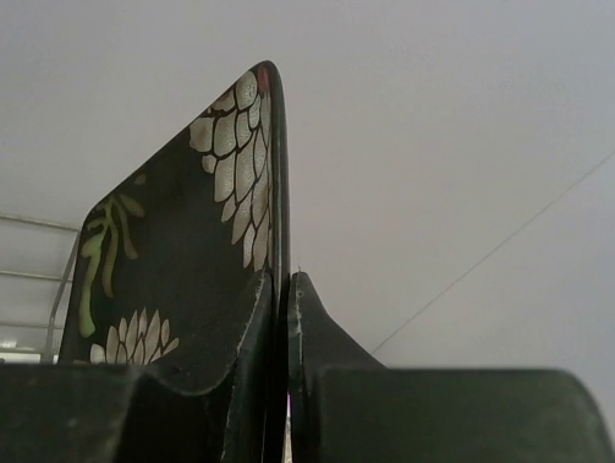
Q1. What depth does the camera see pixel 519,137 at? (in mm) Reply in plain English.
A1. From where the picture was taken, pixel 519,137 is about 381 millimeters away.

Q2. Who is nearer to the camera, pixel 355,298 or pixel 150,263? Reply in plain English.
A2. Of the two, pixel 355,298 and pixel 150,263, the one nearest the camera is pixel 150,263.

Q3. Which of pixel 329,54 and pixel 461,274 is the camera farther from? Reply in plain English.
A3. For pixel 329,54 versus pixel 461,274, the deeper object is pixel 461,274.

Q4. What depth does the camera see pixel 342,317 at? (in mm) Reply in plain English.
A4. The depth of pixel 342,317 is 547 millimeters.

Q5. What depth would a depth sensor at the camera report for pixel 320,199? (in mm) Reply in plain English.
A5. The photo places pixel 320,199 at a depth of 388 millimeters.

